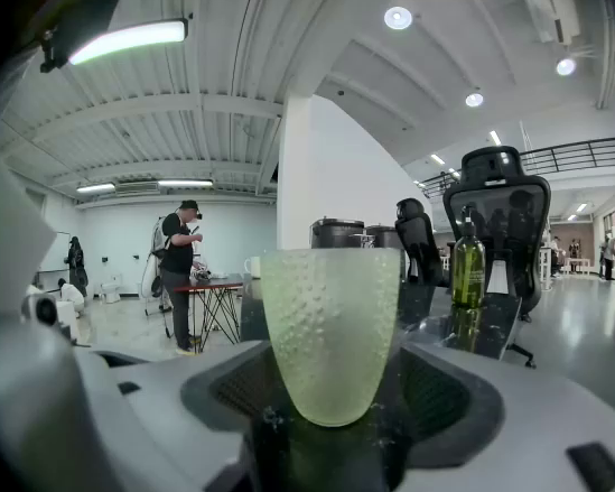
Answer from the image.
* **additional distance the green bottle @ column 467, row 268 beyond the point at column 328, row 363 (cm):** 15
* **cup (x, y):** column 327, row 334
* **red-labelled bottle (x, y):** no red-labelled bottle in this image
